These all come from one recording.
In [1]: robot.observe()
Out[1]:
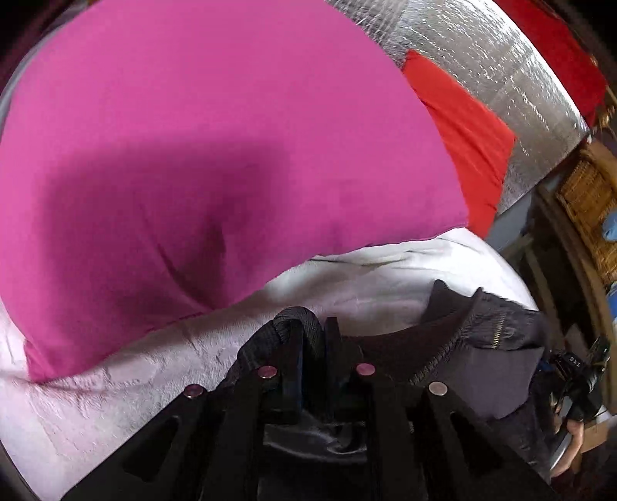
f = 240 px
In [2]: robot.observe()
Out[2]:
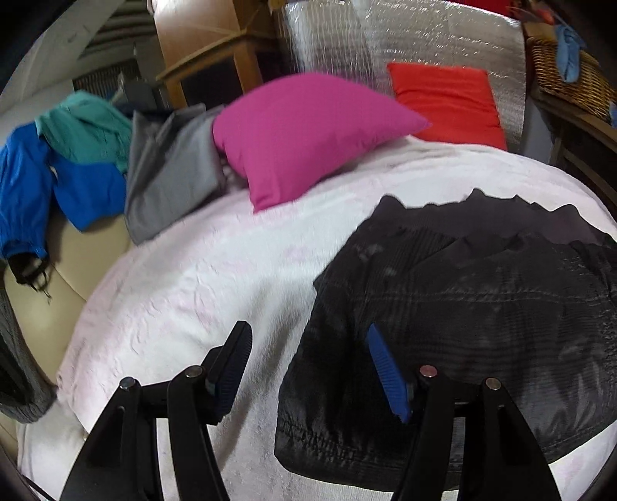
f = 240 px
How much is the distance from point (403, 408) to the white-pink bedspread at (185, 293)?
approximately 30.3 centimetres
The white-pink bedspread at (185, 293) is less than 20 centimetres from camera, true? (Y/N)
N
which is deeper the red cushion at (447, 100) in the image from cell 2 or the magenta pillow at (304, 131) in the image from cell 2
the red cushion
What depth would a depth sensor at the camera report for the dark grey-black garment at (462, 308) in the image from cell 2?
approximately 13.5 centimetres
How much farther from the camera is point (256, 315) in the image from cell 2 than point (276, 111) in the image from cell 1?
15.4 centimetres
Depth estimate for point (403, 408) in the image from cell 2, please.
approximately 6.3 centimetres
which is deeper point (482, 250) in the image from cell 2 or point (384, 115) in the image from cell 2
point (384, 115) in the image from cell 2
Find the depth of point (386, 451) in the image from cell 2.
approximately 8.8 centimetres
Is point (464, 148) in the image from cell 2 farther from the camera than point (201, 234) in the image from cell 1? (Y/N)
Y
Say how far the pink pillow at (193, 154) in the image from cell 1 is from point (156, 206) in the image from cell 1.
approximately 2.2 centimetres
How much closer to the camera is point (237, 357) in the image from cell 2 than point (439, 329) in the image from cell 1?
6.8 centimetres
